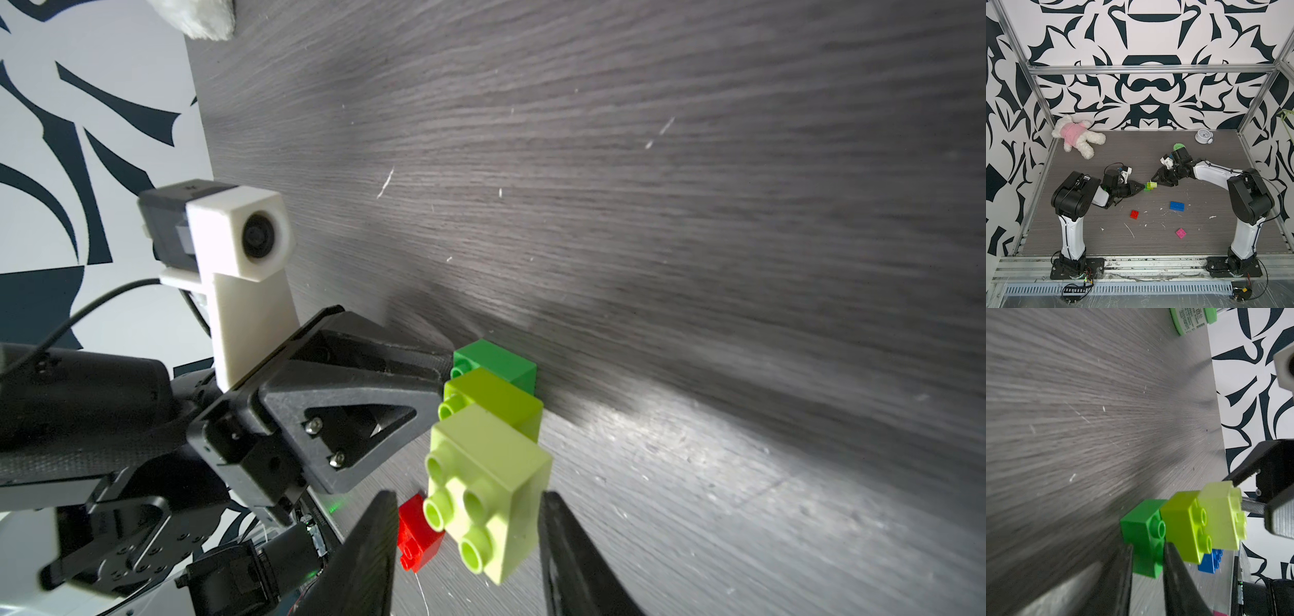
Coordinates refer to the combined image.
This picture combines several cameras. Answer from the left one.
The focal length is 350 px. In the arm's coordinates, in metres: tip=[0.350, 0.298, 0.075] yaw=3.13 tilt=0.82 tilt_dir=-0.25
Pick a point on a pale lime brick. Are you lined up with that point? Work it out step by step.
Pale lime brick: at (491, 457)
Going straight down, the gripper lands at: (484, 504)
Offset right in the image ≈ -0.003 m
Offset up in the image ≈ 0.010 m
Image right, in the arm's axes = (cos(yaw), sin(yaw)) = (cos(3.13), sin(3.13)) = (-1.000, 0.012)
Image up, in the arm's axes = (-sin(yaw), cos(yaw)) = (-0.012, -1.000)
Move = offset right × image right + offset up × image up = -0.003 × (-1.000, 0.012) + 0.010 × (-0.012, -1.000) = (0.003, -0.010) m
Target = tip + move = (0.350, 0.298) + (0.003, -0.010) = (0.353, 0.288) m
Distance to move = √(0.003² + (-0.010)²) = 0.010 m
Lined up (within 0.02 m)? 0.010 < 0.02, so yes
